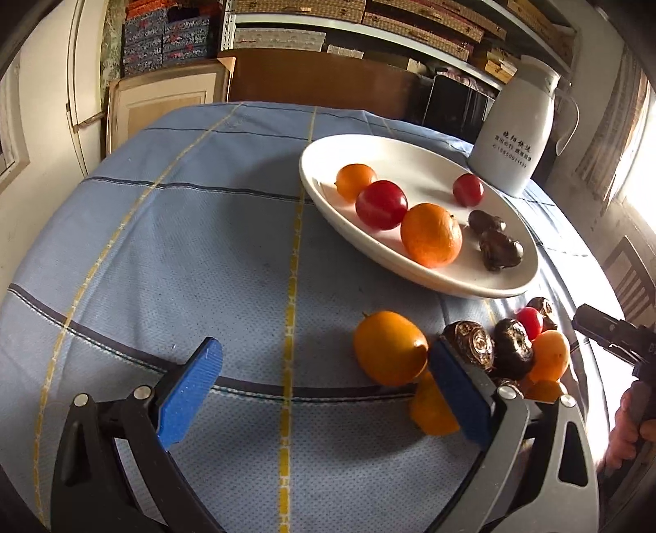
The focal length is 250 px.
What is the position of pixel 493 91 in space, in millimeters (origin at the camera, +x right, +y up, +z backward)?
(929, 989, -896)

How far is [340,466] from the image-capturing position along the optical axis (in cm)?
9.3

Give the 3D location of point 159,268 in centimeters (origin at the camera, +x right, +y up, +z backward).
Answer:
(-11.4, 0.1, -14.7)

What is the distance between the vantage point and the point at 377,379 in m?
0.12

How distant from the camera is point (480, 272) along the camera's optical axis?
0.617 ft

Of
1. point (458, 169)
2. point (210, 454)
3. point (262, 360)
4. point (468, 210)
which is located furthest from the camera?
point (458, 169)

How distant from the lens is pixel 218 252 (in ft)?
0.54

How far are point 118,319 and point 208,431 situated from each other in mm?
89

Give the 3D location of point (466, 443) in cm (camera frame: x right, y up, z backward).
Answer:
(8.2, -10.0, -10.3)

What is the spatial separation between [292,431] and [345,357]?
1.98 inches

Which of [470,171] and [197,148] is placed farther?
[470,171]

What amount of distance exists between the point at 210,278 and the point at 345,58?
110.7 cm

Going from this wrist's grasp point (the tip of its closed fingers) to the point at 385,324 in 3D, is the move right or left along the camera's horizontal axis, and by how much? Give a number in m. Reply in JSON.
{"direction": "right", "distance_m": 0.029}

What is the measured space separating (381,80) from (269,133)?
87.7cm

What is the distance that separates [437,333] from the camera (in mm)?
152

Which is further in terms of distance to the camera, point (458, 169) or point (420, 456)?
point (458, 169)

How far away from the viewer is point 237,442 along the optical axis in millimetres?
93

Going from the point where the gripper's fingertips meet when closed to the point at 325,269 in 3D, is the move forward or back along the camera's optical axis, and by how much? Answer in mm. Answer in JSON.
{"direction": "forward", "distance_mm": 42}

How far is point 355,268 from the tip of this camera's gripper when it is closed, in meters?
0.06

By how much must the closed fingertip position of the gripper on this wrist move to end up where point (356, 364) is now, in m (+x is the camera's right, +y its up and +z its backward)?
(0.018, -0.017, -0.001)

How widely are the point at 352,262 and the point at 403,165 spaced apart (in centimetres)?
19.1

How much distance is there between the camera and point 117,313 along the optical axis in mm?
118

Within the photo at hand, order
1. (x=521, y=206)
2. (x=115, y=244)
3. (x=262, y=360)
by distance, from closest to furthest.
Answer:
(x=262, y=360) < (x=115, y=244) < (x=521, y=206)

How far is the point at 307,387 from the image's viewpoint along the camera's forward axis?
11.8cm

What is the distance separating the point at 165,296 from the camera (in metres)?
0.14

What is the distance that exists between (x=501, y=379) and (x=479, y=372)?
0.07 metres

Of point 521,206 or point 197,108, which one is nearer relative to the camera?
point 521,206
